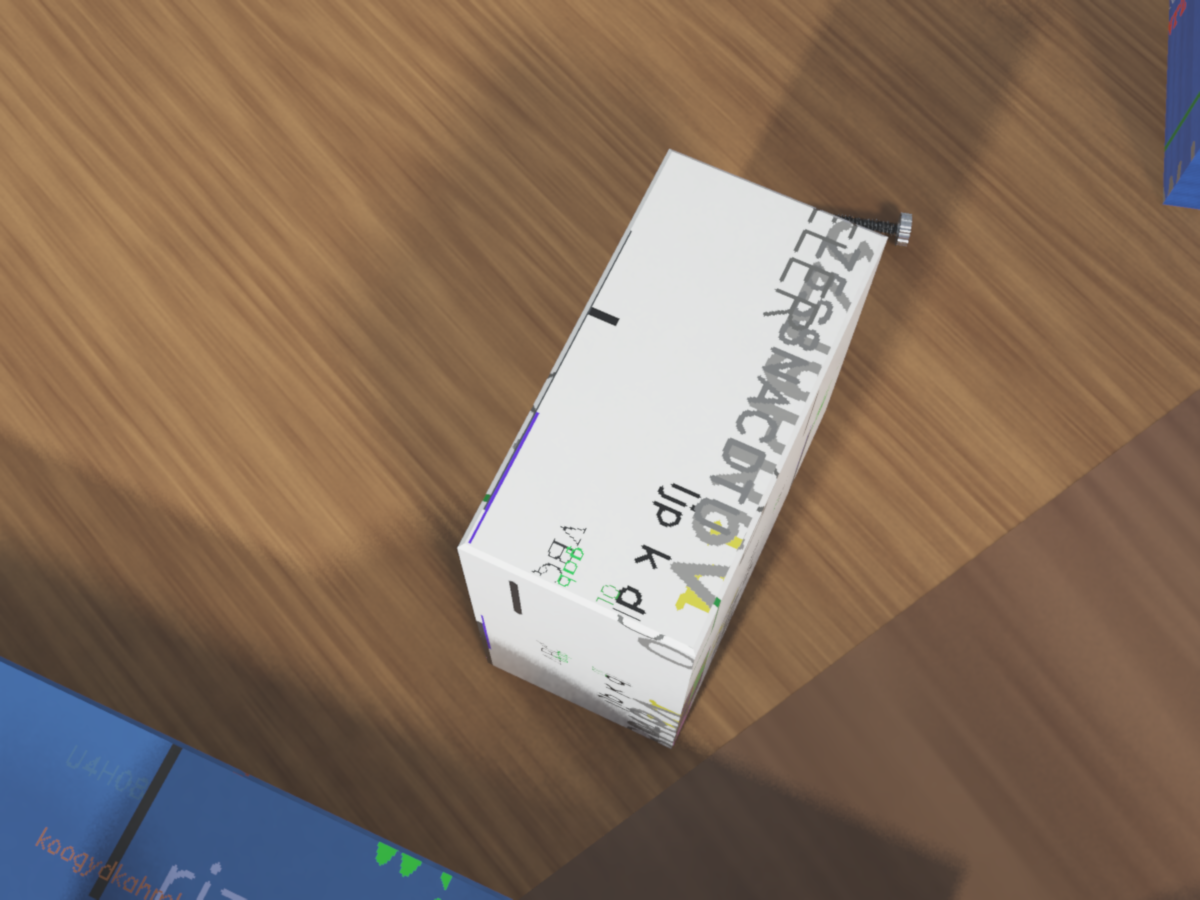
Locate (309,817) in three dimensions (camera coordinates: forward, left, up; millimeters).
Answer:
(243, 46, -58)

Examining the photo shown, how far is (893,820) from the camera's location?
10.91 inches

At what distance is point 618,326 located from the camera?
23.5 cm

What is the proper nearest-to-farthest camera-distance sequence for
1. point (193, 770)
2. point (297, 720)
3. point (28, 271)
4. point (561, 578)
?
point (561, 578), point (193, 770), point (297, 720), point (28, 271)

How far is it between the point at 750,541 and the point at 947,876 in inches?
3.35

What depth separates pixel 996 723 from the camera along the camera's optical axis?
0.284 m

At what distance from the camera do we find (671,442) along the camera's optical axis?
8.97 inches

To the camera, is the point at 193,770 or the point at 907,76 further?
the point at 907,76

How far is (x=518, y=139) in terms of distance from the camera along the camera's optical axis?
330 millimetres

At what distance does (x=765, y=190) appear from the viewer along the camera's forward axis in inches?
9.59

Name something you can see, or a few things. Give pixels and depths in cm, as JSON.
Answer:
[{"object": "box", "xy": [665, 444], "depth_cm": 22.8}]

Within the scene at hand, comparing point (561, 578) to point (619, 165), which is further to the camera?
point (619, 165)

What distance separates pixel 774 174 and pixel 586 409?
0.117m

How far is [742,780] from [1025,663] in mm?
58

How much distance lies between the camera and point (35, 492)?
0.300 metres

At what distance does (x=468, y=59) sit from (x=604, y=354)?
0.129 meters

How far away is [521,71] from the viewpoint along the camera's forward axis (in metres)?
0.336

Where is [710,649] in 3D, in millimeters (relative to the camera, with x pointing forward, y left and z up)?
(259, -19, -33)
